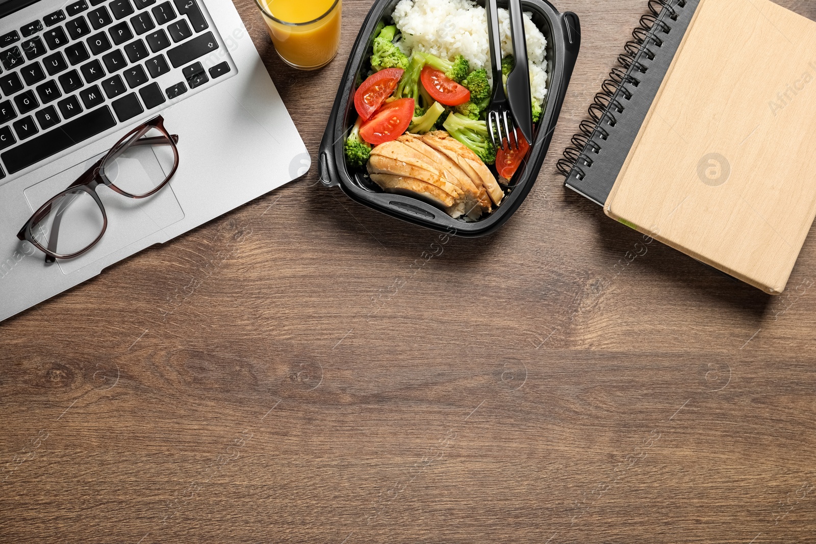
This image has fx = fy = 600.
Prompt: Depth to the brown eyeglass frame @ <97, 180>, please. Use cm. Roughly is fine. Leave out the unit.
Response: 45

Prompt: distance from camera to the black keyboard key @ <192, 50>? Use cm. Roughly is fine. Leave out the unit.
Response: 45

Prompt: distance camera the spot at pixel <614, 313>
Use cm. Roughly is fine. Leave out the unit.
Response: 49

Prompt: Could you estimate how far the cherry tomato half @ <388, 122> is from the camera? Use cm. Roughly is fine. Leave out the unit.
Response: 45

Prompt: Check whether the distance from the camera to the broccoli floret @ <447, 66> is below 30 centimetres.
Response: No

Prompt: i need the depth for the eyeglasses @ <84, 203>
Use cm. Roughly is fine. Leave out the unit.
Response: 46

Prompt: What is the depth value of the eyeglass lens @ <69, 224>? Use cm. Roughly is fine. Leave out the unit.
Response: 46

